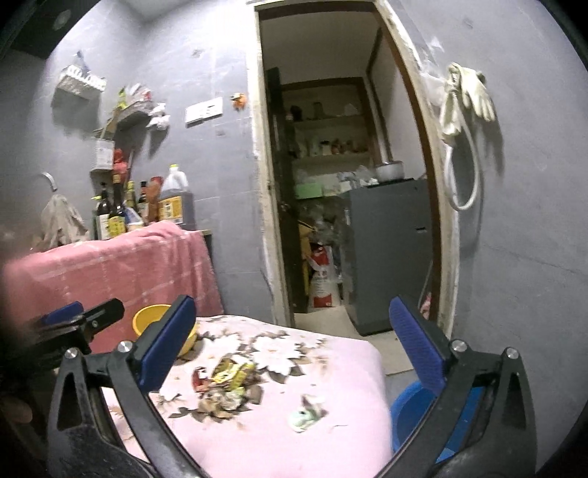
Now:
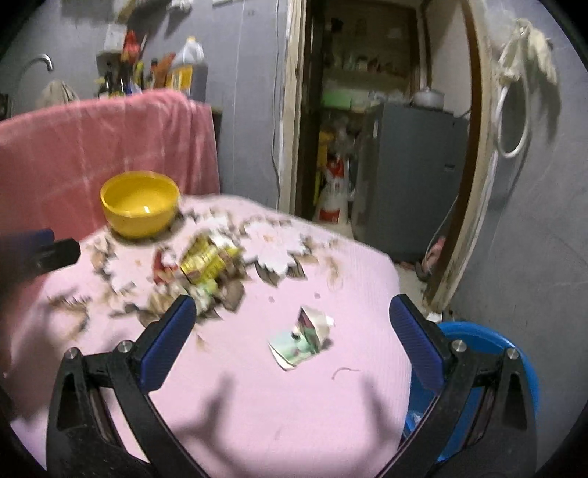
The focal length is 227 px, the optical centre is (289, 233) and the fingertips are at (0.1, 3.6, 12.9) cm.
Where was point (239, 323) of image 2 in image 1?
[262, 410]
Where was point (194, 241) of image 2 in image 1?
[220, 362]
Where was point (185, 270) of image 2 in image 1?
[219, 383]
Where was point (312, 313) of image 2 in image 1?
[311, 397]
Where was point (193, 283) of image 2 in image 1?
[227, 390]
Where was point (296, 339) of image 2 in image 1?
[303, 414]
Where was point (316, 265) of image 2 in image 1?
[310, 363]
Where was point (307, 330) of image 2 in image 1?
[309, 407]
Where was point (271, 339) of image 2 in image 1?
[286, 416]
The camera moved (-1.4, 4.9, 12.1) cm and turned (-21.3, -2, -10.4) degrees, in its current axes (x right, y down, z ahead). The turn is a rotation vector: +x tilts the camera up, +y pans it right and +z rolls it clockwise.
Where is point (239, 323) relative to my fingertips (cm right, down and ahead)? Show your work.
Same point in image 1: (262, 410)
Lens distortion: too large to triangulate
Depth ≈ 20.6 cm
Right of the camera ≈ -5.0 cm
Down from the camera ≈ 8.8 cm
From the fingertips = (right, down, depth) - fingertips = (-5.0, 8.8, 20.6) - (0.1, 3.6, 12.9) = (-5.1, 5.2, 7.7) cm
Between the fingers? no
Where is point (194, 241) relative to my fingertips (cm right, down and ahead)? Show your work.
Same point in image 1: (220, 362)
Lens distortion: too large to triangulate
Depth ≈ 25.0 cm
Right of the camera ≈ -11.3 cm
Down from the camera ≈ 0.9 cm
From the fingertips = (right, down, depth) - fingertips = (-11.3, 0.9, 25.0) - (0.1, 3.6, 12.9) = (-11.4, -2.7, 12.1) cm
Between the fingers? no
